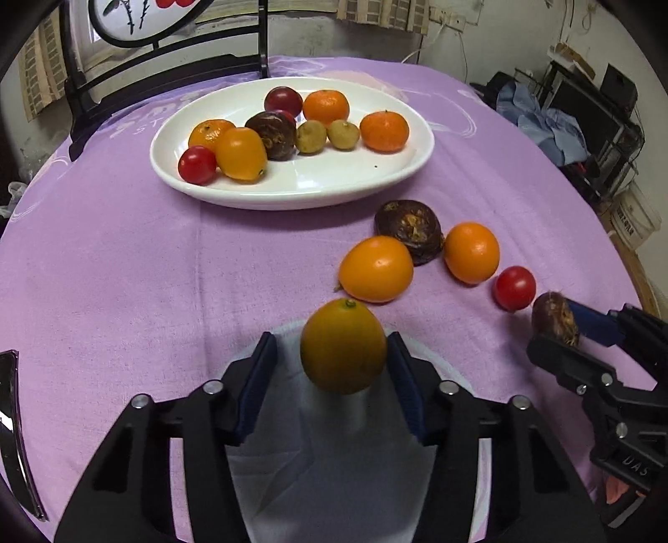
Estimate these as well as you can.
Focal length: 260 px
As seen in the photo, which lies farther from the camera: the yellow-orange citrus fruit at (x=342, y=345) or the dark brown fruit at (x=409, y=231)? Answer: The dark brown fruit
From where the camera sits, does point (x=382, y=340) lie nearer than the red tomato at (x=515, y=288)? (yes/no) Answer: Yes
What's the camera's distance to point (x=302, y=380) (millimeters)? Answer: Around 114 mm
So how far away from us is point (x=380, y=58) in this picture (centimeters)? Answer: Around 76.6 cm
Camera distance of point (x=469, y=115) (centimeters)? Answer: Around 29.4 cm
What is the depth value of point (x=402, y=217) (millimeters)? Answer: Around 146 mm
